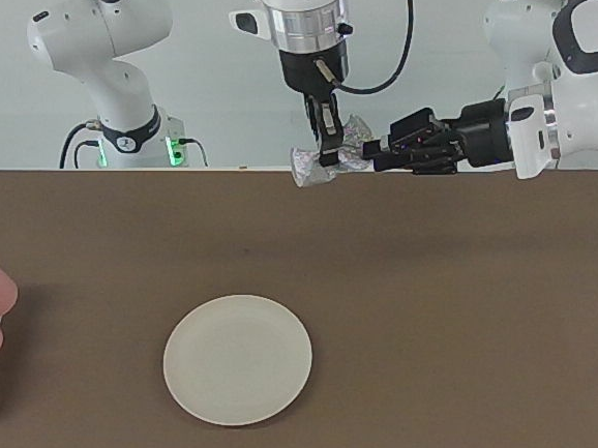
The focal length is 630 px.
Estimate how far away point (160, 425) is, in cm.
93.1
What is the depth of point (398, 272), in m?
1.104
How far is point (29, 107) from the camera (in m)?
1.846
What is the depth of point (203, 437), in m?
0.923
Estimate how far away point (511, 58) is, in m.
1.183
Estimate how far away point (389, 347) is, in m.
1.016
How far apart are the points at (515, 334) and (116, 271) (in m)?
0.682
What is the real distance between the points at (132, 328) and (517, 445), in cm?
62.3
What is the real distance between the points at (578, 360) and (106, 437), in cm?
73.0
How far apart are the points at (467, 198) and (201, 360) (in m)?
0.588
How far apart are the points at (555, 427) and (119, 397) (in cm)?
65.3
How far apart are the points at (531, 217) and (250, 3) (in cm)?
69.9
